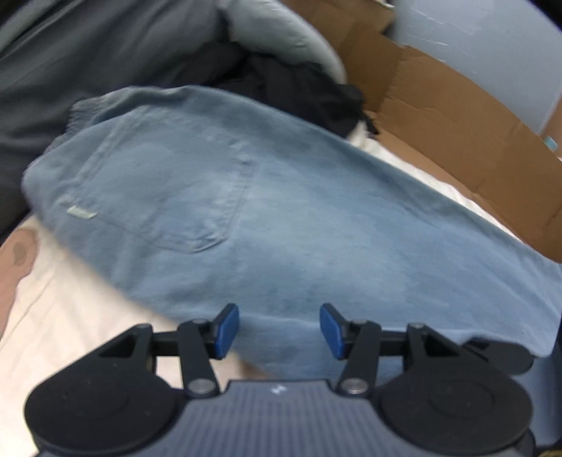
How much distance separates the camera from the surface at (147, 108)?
22.6 centimeters
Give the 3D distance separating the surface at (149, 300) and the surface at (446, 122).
65.4 centimeters
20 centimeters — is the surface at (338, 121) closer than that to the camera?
No
